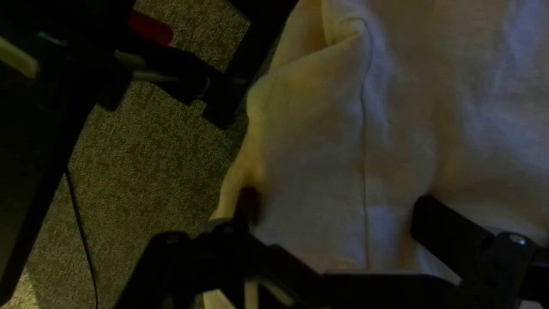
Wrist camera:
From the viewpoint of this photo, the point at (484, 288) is 81 millimeters away.
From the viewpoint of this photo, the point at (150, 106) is 1058 millimeters away.
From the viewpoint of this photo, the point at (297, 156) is 144 millimeters away.
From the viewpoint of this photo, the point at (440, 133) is 143 millimeters away.
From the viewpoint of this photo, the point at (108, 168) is 1112 millimeters away.
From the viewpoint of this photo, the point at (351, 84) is 135 millimeters away.
